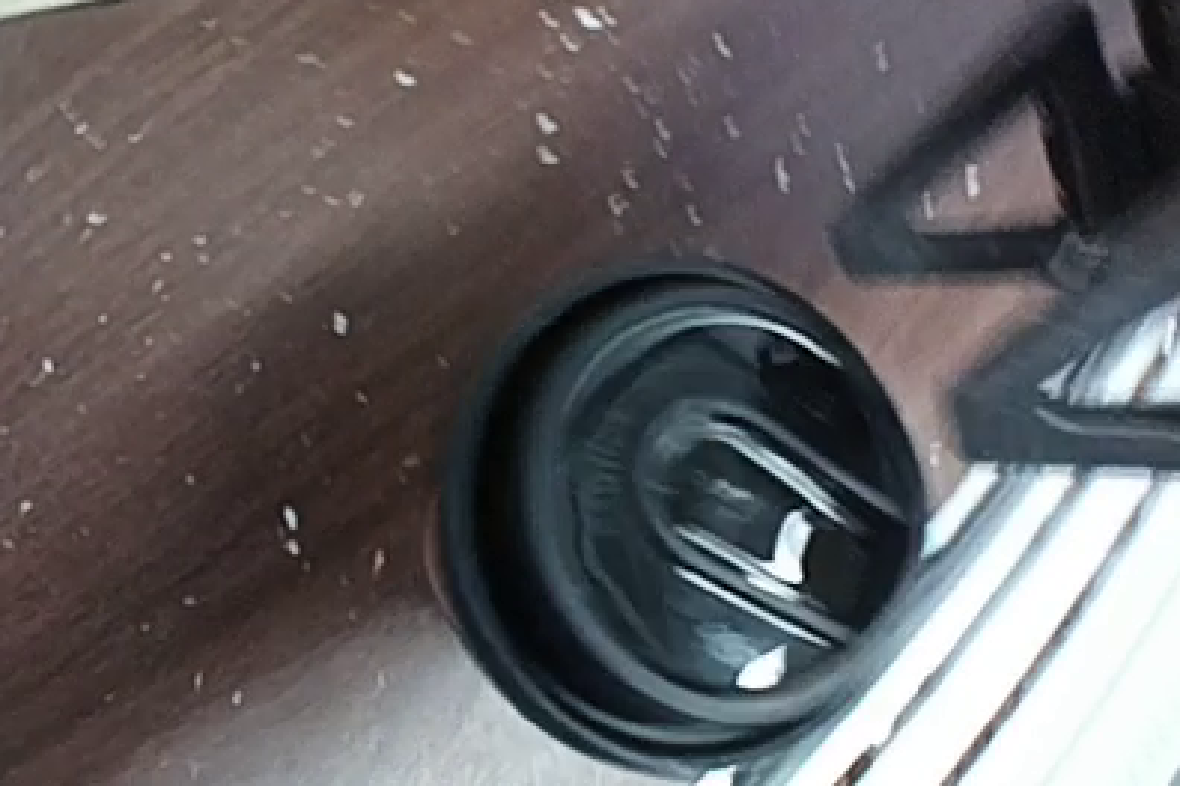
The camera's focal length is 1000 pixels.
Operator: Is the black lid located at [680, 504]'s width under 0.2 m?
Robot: Yes
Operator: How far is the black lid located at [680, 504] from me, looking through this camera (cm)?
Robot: About 14.8 cm
